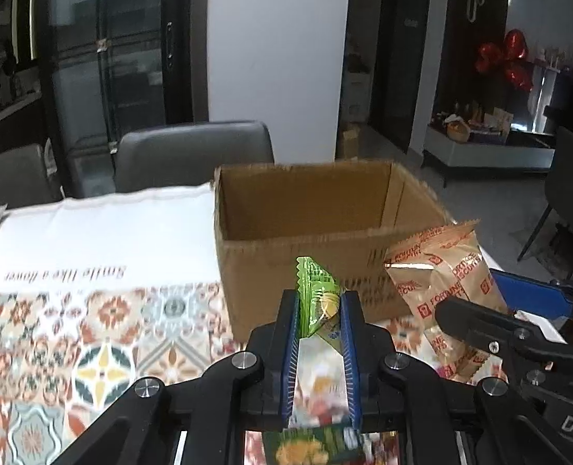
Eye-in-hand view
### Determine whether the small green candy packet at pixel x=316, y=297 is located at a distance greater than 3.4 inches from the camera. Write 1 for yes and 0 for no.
1

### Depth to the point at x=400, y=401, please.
About 2.6 inches

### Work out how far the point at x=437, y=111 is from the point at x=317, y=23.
About 61.5 inches

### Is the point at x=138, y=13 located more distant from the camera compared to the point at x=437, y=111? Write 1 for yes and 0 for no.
0

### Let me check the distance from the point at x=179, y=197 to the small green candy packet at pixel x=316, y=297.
About 22.4 inches

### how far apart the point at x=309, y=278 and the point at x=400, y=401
About 2.4 inches

